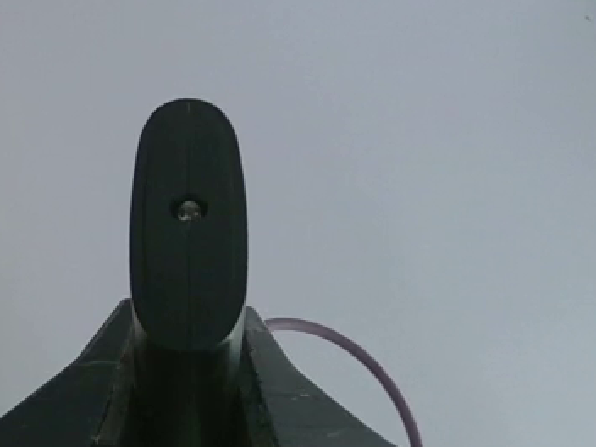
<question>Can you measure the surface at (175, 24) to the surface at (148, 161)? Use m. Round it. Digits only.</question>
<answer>0.81</answer>
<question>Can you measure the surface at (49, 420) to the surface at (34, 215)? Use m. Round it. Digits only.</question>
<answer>0.75</answer>
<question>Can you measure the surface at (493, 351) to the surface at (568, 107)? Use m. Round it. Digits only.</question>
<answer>0.32</answer>
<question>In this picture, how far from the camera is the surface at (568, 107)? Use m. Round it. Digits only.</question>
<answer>0.97</answer>
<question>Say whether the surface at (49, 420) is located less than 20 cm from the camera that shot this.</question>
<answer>Yes.</answer>
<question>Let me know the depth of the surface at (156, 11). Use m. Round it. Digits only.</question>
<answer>0.85</answer>
